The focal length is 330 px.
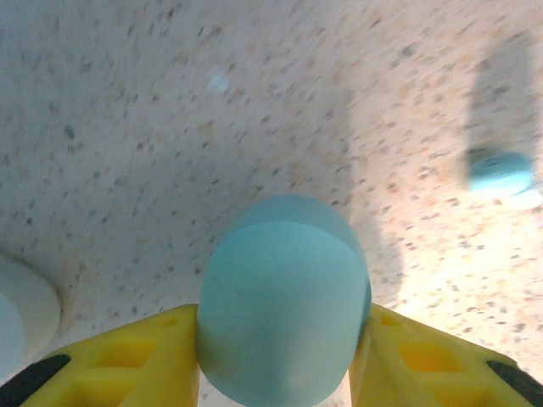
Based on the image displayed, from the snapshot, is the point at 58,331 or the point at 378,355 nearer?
the point at 378,355

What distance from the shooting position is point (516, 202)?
4.79 inches

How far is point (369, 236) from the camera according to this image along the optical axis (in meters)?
0.13

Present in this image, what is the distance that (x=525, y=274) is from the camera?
0.431 ft

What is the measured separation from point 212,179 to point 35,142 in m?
0.07

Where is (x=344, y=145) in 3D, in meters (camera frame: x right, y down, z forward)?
(0.029, -0.022, 0.129)

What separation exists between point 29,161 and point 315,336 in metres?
0.13

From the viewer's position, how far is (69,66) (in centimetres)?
13.0

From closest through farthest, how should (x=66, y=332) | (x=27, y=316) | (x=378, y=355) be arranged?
(x=378, y=355) < (x=27, y=316) < (x=66, y=332)

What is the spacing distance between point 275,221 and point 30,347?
112 mm

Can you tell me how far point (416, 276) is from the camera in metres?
0.13

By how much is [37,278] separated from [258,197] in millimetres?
95

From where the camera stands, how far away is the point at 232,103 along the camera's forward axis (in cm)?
12.9

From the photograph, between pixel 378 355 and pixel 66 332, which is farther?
pixel 66 332

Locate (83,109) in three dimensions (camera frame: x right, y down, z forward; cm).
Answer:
(-7.5, -3.7, 13.1)

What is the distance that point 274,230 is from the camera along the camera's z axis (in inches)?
2.87

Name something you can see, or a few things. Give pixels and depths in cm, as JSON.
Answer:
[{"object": "pale blue charging case", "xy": [284, 306], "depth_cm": 7.5}]

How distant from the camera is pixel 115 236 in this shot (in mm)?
136
